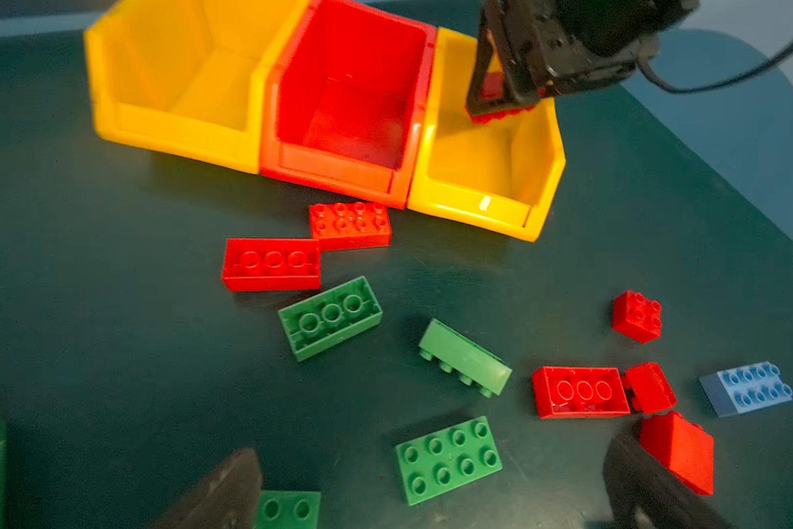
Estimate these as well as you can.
(1) How far ahead of the fingertips is the red plastic bin seen at x=349, y=77, measured along the gripper's pointing direction (inches)? Round it. Number only.
Solution: 14
(2) lateral/vertical alignment correction for the end yellow bin seen at x=186, y=46
I need it in inches. Round it. Number only. Positive means right and down.
Solution: [-8, -4]
(3) how much to move the arm left or right and up or down so it lines up with the red plastic bin seen at x=349, y=77
I need it in inches. Round it. Number only. Positive means right and down.
Solution: [-3, -3]
(4) Is the target, the green brick seen at x=444, y=459, left or right of where the fingers are?
Solution: right
(5) Check: the green lego seen at x=444, y=344 lies to the left of the end effector? (Y/N)
Solution: N
(6) Question for the scene: gripper goes 5 inches ahead in its facing direction — is the end yellow bin seen at x=186, y=46 still beyond it? (Y/N)
Solution: Y
